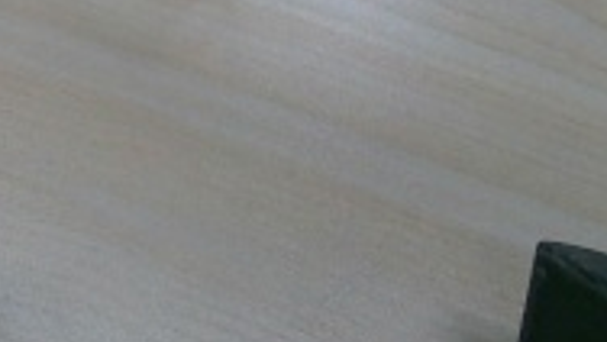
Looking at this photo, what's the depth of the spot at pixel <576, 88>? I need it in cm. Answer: About 14.5 centimeters.
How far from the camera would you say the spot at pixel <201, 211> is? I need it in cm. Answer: The depth is 11.7 centimeters.
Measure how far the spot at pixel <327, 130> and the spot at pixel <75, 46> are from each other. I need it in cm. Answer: About 5.0 centimeters apart.
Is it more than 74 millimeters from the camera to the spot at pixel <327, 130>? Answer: Yes.
